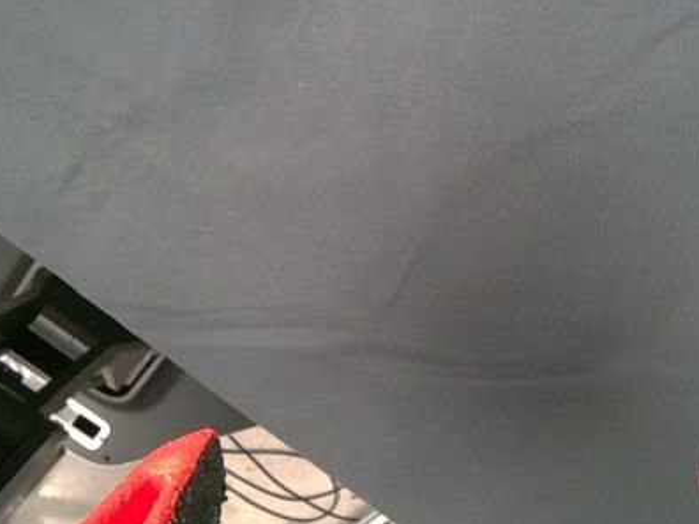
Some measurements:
[request] How far away from the viewer does the spot at pixel <20, 224> sit? Answer in a sentence.
[reply] The depth of the spot at pixel <20, 224> is 26.2 centimeters.
[request] How far from the camera would you say the spot at pixel <27, 359> is? Answer in a sentence.
[reply] The distance between the lens and the spot at pixel <27, 359> is 77.6 centimeters.
[request] Is the spot at pixel <574, 18> nearer the camera than the spot at pixel <161, 182> is? Answer yes or no.
[reply] yes
[request] Quick one: depth of the spot at pixel <205, 346>? Answer in a sentence.
[reply] In this image, the depth of the spot at pixel <205, 346> is roughly 26.9 centimeters.
[request] What's the distance from my viewpoint to the spot at pixel <576, 344>? Answer in a sentence.
[reply] Along the camera's viewing axis, the spot at pixel <576, 344> is 24.5 centimeters out.
[request] how far away is the spot at pixel <597, 67> from the camera in this shot
Answer in a sentence.
[reply] Seen from the camera, the spot at pixel <597, 67> lies at a depth of 21.3 centimeters.
[request] Give an estimate of the distance between the spot at pixel <161, 182> and the spot at pixel <27, 359>. Answer in a sentence.
[reply] The actual distance between the spot at pixel <161, 182> and the spot at pixel <27, 359> is close to 61.8 centimeters.
